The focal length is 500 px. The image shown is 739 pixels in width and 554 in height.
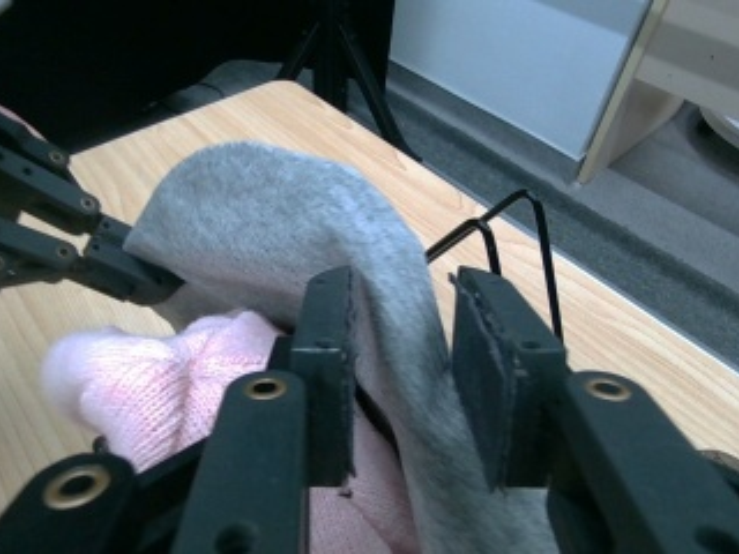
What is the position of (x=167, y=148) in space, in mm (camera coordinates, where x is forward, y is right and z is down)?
(481, -196, -124)

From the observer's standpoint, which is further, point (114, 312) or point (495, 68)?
point (495, 68)

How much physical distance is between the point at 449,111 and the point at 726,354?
3.372 feet

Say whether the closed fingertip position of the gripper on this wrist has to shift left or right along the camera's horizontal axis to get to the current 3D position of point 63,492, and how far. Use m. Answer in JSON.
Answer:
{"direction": "left", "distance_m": 0.042}

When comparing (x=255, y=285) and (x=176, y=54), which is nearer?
(x=255, y=285)

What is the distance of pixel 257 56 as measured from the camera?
163.4 cm

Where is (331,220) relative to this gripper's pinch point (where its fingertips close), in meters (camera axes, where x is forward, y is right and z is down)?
(0.015, -0.017, -0.023)

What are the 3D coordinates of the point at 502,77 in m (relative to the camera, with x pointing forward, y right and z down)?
(1.446, 0.382, -0.575)

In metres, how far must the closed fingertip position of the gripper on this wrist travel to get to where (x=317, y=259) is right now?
0.033

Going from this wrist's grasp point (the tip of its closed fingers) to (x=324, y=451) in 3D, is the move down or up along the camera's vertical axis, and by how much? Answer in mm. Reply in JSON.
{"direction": "down", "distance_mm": 18}

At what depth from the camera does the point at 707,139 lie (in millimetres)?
1597

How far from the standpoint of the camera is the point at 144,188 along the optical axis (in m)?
0.442

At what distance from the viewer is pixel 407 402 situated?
10.2 centimetres

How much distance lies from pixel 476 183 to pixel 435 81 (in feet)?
1.463

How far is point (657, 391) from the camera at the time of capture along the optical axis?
13.00 inches

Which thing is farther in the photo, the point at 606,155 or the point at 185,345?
the point at 606,155

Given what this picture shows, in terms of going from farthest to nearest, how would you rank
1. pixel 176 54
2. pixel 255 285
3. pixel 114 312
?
pixel 176 54 > pixel 114 312 > pixel 255 285

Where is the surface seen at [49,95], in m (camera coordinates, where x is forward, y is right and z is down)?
(1.259, -0.819, -0.464)

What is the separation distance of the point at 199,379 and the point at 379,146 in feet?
1.431

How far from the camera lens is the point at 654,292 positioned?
3.848ft

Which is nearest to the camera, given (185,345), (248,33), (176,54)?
(185,345)

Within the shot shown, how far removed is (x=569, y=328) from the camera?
0.362 meters

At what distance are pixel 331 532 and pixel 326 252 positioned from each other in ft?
0.218

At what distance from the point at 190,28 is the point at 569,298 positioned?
140.9 cm

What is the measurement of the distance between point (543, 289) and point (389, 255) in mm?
301

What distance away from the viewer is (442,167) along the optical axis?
146.8 centimetres

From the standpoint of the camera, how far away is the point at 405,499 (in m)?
0.101
